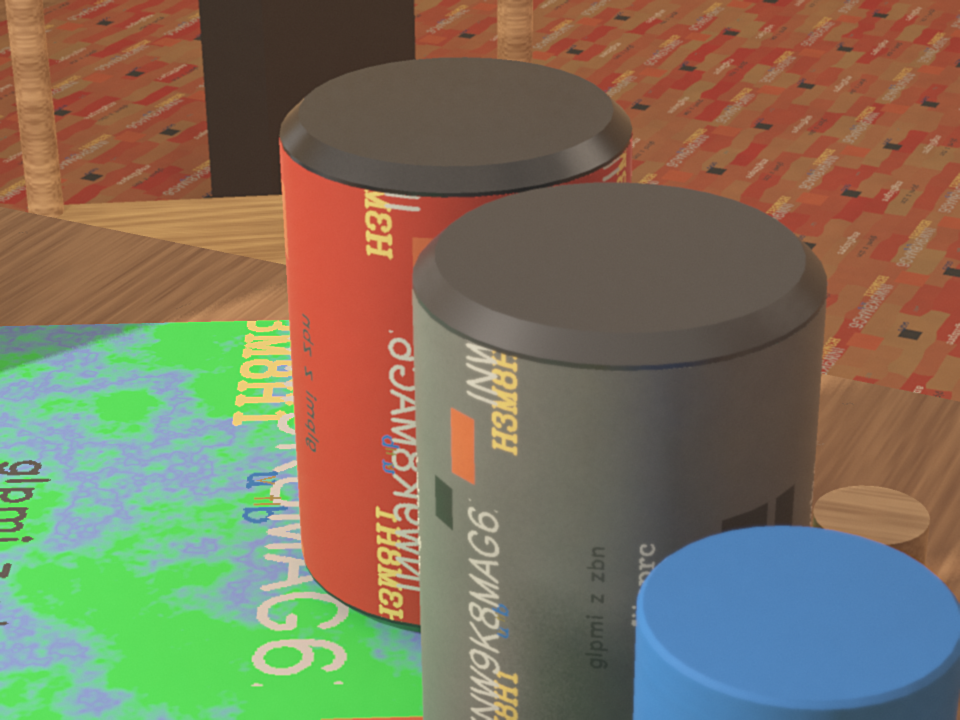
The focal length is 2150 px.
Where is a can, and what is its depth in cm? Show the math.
Location: (596, 427)
Edges: (416, 451), (815, 451)
Size in the image = 815 - 416 = 399 px
True size ≈ 7.2 cm
Distance from the camera = focal length * true size / size in the image = 2150 * 7.2 / 399 = 38.8 cm
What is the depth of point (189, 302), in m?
0.63
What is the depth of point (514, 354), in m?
0.36
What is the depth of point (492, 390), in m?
0.36
